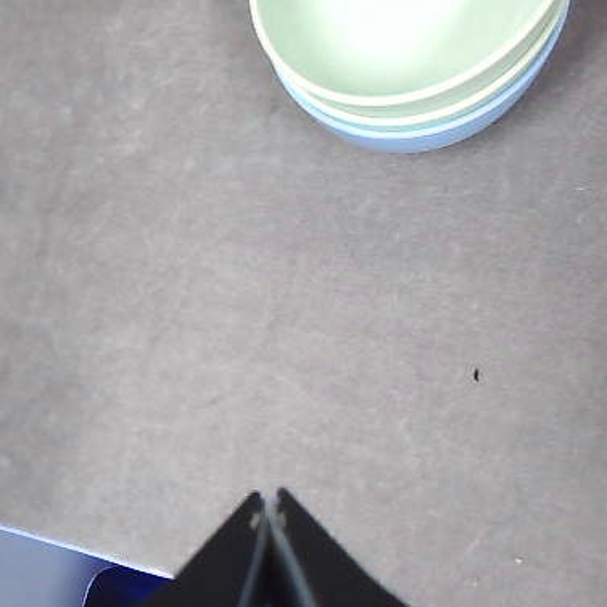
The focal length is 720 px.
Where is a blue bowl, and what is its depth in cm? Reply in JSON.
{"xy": [448, 131], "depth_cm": 32.3}
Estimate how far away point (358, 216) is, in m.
0.38
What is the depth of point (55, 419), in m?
0.40
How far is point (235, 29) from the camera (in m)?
0.42
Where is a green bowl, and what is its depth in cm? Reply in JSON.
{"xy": [359, 45], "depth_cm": 39.1}
